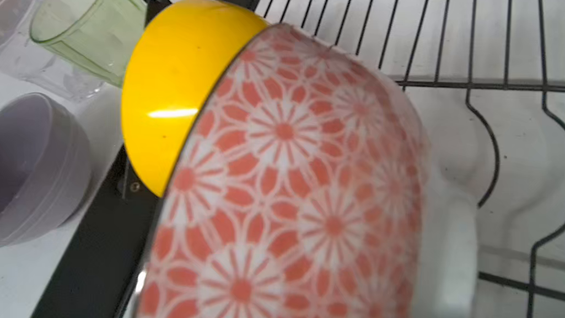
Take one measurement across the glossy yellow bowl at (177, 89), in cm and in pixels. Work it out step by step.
True size ≈ 8.3 cm
Edge pixels: (128, 153), (222, 1)
Size in pixels = √((222 − 128)² + (153 − 1)²) = 179 px
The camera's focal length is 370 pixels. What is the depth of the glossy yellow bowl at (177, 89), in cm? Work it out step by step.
Depth = focal length × true size / size in pixels = 370 × 8.3 / 179 = 17.2 cm
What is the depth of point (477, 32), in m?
0.231
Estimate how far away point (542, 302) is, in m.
0.166
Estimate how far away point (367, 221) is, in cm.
6.7
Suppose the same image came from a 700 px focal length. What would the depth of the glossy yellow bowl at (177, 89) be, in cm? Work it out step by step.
Depth = focal length × true size / size in pixels = 700 × 8.3 / 179 = 32.5 cm
